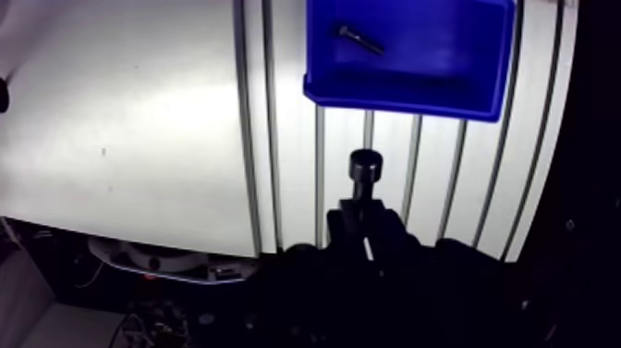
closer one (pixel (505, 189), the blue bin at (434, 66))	the blue bin at (434, 66)
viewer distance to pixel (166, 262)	18.3 in
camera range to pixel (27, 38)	13.3 in
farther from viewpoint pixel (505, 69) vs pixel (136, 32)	pixel (136, 32)
